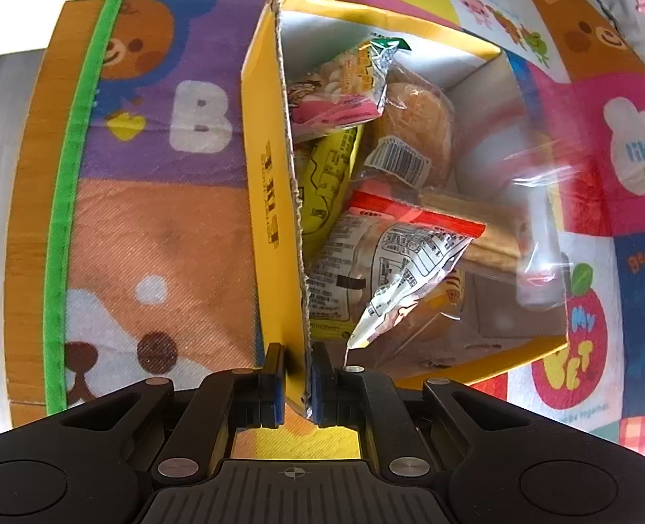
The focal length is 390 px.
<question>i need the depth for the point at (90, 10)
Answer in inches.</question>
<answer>It's roughly 7.6 inches from the lens.</answer>
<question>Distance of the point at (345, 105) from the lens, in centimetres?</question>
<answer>It's 16.8 centimetres away.</answer>
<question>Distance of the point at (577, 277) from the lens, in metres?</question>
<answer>It's about 0.317 metres away.</answer>
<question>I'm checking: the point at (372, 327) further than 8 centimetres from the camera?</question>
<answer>Yes.</answer>
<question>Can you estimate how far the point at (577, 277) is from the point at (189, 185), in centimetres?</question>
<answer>That's roughly 34.0 centimetres.</answer>
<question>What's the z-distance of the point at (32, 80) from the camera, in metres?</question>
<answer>About 0.593 metres.</answer>
